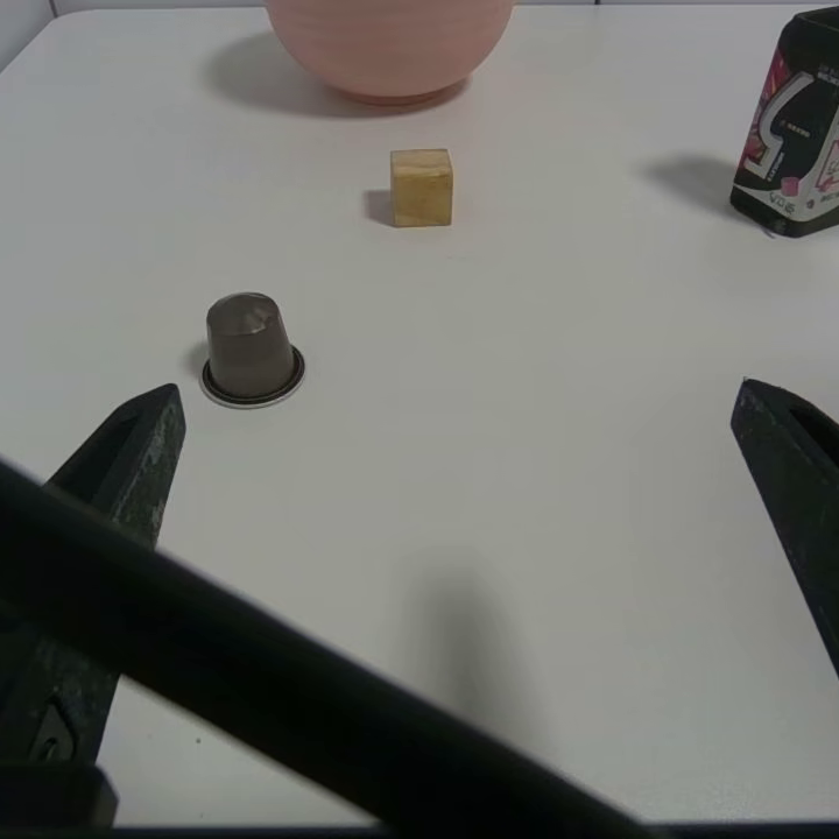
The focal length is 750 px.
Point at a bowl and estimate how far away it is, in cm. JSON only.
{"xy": [390, 50], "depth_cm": 37.2}
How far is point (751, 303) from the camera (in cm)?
28.8
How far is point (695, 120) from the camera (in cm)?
40.4
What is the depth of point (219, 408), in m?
0.250
